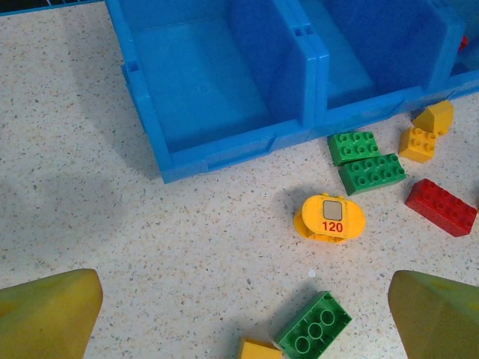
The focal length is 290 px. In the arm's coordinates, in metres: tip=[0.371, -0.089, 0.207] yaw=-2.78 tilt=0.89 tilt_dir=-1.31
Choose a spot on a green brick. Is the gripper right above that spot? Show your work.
Green brick: at (319, 321)
Spot straight below the gripper: (218, 298)
Offset right in the image ≈ 0.089 m
Offset up in the image ≈ -0.019 m
Image right, in the arm's axes = (cos(yaw), sin(yaw)) = (cos(-2.78), sin(-2.78)) = (-0.935, -0.354)
Image up, in the arm's axes = (-sin(yaw), cos(yaw)) = (0.354, -0.935)
Move = offset right × image right + offset up × image up = 0.089 × (-0.935, -0.354) + (-0.019) × (0.354, -0.935) = (-0.090, -0.014) m
Target = tip + move = (0.371, -0.089) + (-0.090, -0.014) = (0.281, -0.103) m
Distance to move = √((-0.090)² + (-0.014)²) = 0.091 m
Lined up (within 0.02 m)? 0.091 ≥ 0.02, so no
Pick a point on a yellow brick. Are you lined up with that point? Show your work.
Yellow brick: at (418, 142)
Spot straight below the gripper: (218, 298)
Offset right in the image ≈ 0.222 m
Offset up in the image ≈ 0.168 m
Image right, in the arm's axes = (cos(yaw), sin(yaw)) = (cos(-2.78), sin(-2.78)) = (-0.935, -0.354)
Image up, in the arm's axes = (-sin(yaw), cos(yaw)) = (0.354, -0.935)
Move = offset right × image right + offset up × image up = 0.222 × (-0.935, -0.354) + 0.168 × (0.354, -0.935) = (-0.148, -0.236) m
Target = tip + move = (0.371, -0.089) + (-0.148, -0.236) = (0.223, -0.325) m
Distance to move = √((-0.148)² + (-0.236)²) = 0.279 m
Lined up (within 0.02 m)? 0.279 ≥ 0.02, so no
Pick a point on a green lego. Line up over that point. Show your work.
Green lego: at (352, 146)
Spot straight below the gripper: (218, 298)
Offset right in the image ≈ 0.142 m
Offset up in the image ≈ 0.159 m
Image right, in the arm's axes = (cos(yaw), sin(yaw)) = (cos(-2.78), sin(-2.78)) = (-0.935, -0.354)
Image up, in the arm's axes = (-sin(yaw), cos(yaw)) = (0.354, -0.935)
Move = offset right × image right + offset up × image up = 0.142 × (-0.935, -0.354) + 0.159 × (0.354, -0.935) = (-0.076, -0.199) m
Target = tip + move = (0.371, -0.089) + (-0.076, -0.199) = (0.295, -0.288) m
Distance to move = √((-0.076)² + (-0.199)²) = 0.213 m
Lined up before moving (within 0.02 m)? 0.213 ≥ 0.02, so no
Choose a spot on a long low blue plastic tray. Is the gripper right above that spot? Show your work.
Long low blue plastic tray: at (235, 81)
Spot straight below the gripper: (218, 298)
Offset right in the image ≈ 0.011 m
Offset up in the image ≈ 0.248 m
Image right, in the arm's axes = (cos(yaw), sin(yaw)) = (cos(-2.78), sin(-2.78)) = (-0.935, -0.354)
Image up, in the arm's axes = (-sin(yaw), cos(yaw)) = (0.354, -0.935)
Move = offset right × image right + offset up × image up = 0.011 × (-0.935, -0.354) + 0.248 × (0.354, -0.935) = (0.078, -0.236) m
Target = tip + move = (0.371, -0.089) + (0.078, -0.236) = (0.449, -0.325) m
Distance to move = √(0.078² + (-0.236)²) = 0.249 m
Lined up (within 0.02 m)? 0.249 ≥ 0.02, so no
